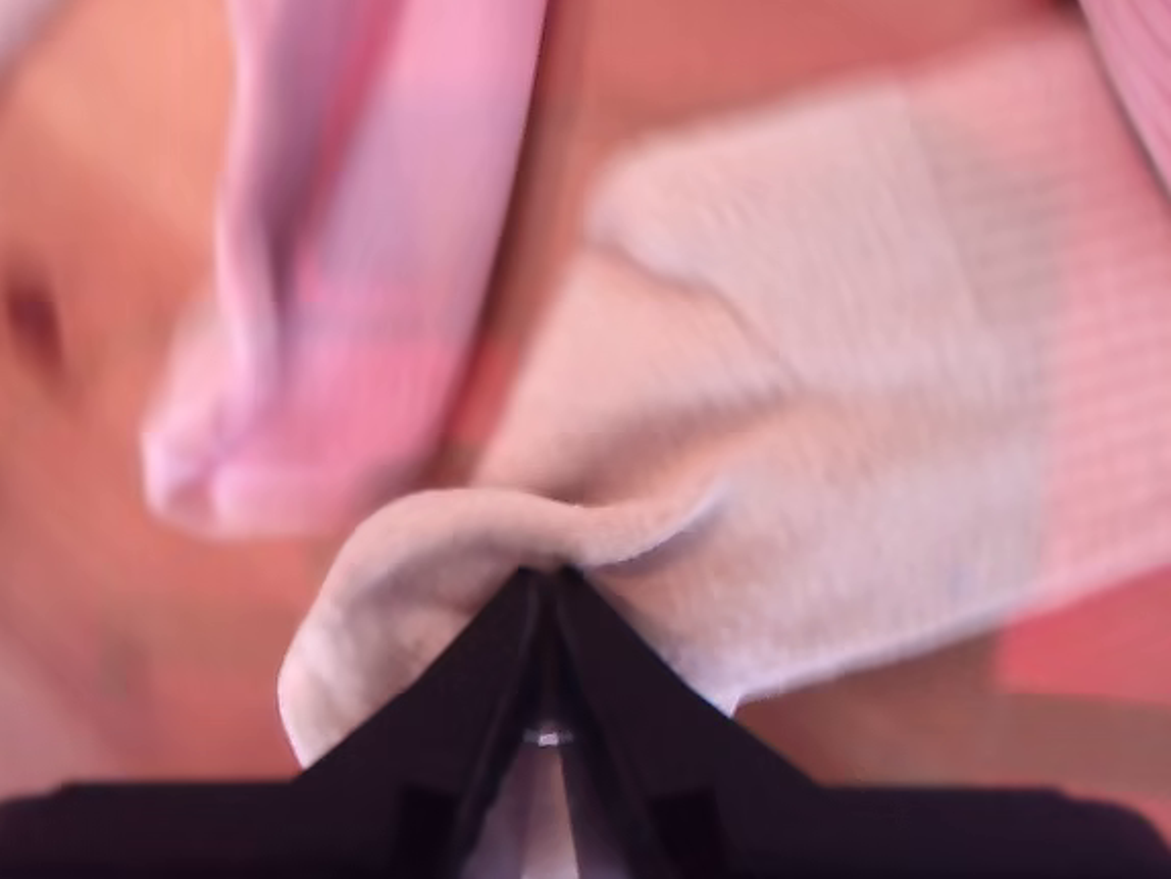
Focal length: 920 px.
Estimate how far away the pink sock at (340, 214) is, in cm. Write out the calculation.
True size ≈ 4.1 cm
Edge pixels: (220, 197), (497, 237)
Apparent size = √((497 − 220)² + (237 − 197)²) = 280 px
Distance = focal length × true size ÷ apparent size = 920 × 4.1 ÷ 280 = 13.5 cm
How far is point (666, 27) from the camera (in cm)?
13.7
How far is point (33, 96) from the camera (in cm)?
16.7
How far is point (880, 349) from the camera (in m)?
0.121
